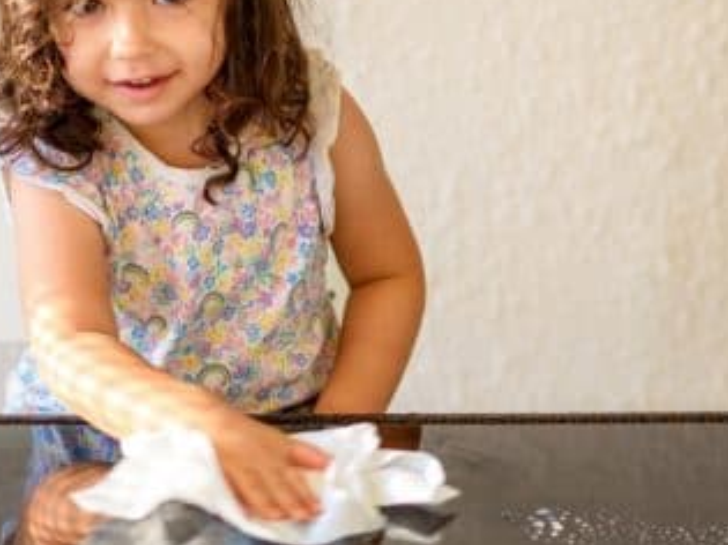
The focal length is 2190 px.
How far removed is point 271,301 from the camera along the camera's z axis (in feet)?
5.46

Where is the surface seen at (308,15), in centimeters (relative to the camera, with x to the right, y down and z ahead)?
(-6, -28, 241)

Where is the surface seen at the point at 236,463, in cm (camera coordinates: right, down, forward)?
(-7, 10, 118)

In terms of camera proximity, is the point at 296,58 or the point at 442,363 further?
the point at 442,363

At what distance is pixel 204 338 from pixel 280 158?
148mm

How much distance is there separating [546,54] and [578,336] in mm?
349

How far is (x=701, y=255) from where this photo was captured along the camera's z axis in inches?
104

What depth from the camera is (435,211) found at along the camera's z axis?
2.56 meters

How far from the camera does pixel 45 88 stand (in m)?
1.55

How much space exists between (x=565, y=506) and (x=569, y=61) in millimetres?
1420

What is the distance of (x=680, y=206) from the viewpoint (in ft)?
8.55

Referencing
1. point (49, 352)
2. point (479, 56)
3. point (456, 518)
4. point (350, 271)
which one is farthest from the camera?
point (479, 56)

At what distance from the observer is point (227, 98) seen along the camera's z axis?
5.27 feet

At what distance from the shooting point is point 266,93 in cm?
161

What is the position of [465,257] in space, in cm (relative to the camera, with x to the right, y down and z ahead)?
(12, -2, 259)

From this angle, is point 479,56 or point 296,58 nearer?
point 296,58

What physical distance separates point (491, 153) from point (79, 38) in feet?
3.72

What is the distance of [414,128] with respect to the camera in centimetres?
253

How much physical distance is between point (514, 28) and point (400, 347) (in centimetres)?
94

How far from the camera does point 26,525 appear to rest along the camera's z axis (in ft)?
3.66

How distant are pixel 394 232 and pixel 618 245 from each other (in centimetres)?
96

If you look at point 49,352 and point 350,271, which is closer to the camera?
point 49,352

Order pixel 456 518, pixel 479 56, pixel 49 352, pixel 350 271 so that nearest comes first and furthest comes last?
pixel 456 518 < pixel 49 352 < pixel 350 271 < pixel 479 56
